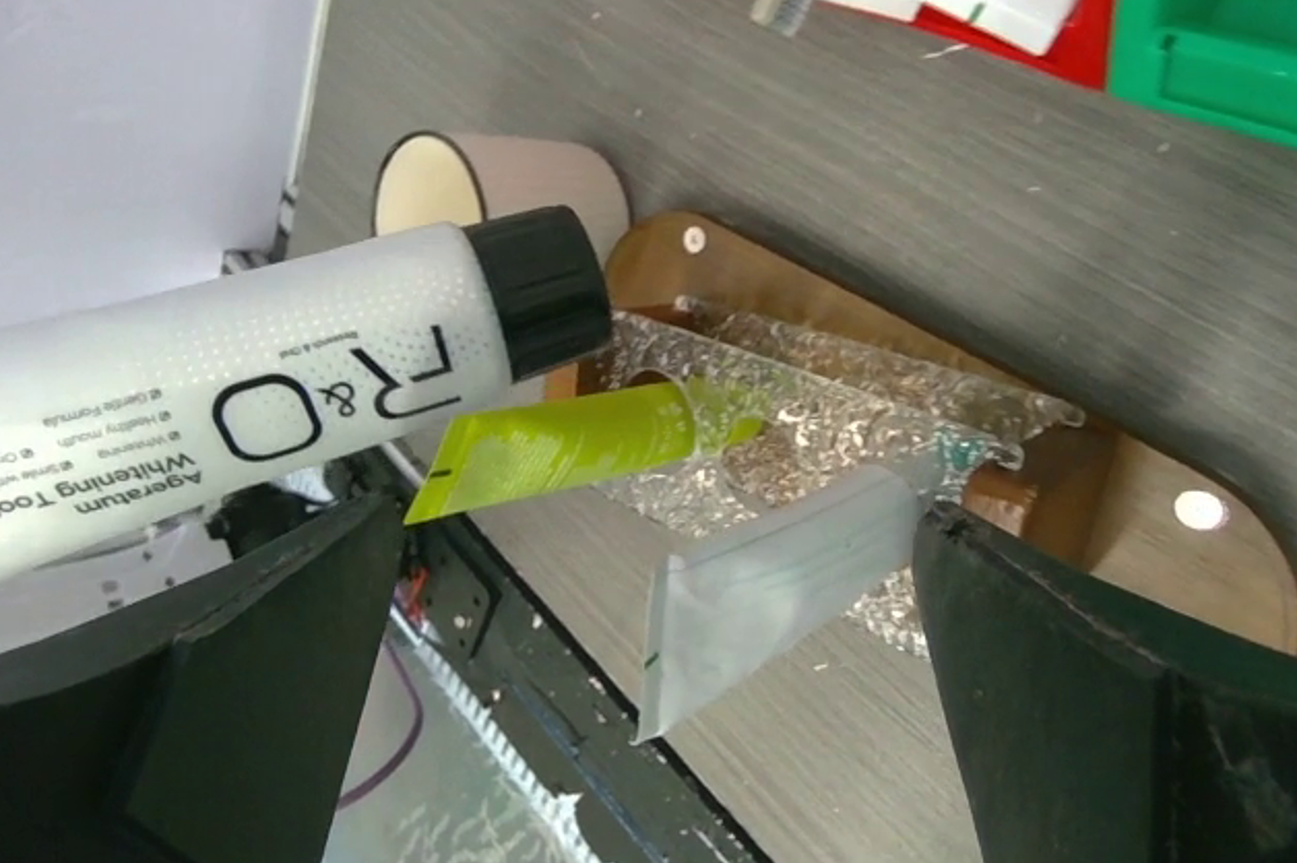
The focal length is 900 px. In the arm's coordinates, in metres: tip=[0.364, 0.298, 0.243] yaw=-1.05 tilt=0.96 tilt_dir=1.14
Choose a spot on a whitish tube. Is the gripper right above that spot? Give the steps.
Whitish tube: pixel (5, 442)
Going straight down, the gripper lands at: (1032, 389)
Error right in the image ≈ -0.051 m
Error up in the image ≈ 0.017 m, ignoring height (the point only appears below the landing spot because of the viewpoint)
Image right, in the arm's axes = (cos(yaw), sin(yaw)) = (cos(-1.05), sin(-1.05)) = (0.498, -0.867)
Image up, in the arm's axes = (-sin(yaw), cos(yaw)) = (0.867, 0.498)
Move = error right × image right + error up × image up = -0.051 × (0.498, -0.867) + 0.017 × (0.867, 0.498) = (-0.011, 0.053) m
New position = tip + move = (0.364, 0.298) + (-0.011, 0.053) = (0.353, 0.351) m
Length of the move = √((-0.011)² + 0.053²) = 0.054 m
Lined up (within 0.02 m)? 0.054 ≥ 0.02, so no
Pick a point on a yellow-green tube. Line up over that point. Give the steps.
Yellow-green tube: pixel (533, 451)
Going straight down, the gripper lands at: (1032, 389)
Error right in the image ≈ -0.113 m
Error up in the image ≈ -0.016 m
Image right, in the arm's axes = (cos(yaw), sin(yaw)) = (cos(-1.05), sin(-1.05)) = (0.498, -0.867)
Image up, in the arm's axes = (-sin(yaw), cos(yaw)) = (0.867, 0.498)
Move = error right × image right + error up × image up = -0.113 × (0.498, -0.867) + (-0.016) × (0.867, 0.498) = (-0.070, 0.090) m
New position = tip + move = (0.364, 0.298) + (-0.070, 0.090) = (0.294, 0.388) m
Length of the move = √((-0.070)² + 0.090²) = 0.114 m
Lined up before moving (within 0.02 m)? 0.114 ≥ 0.02, so no
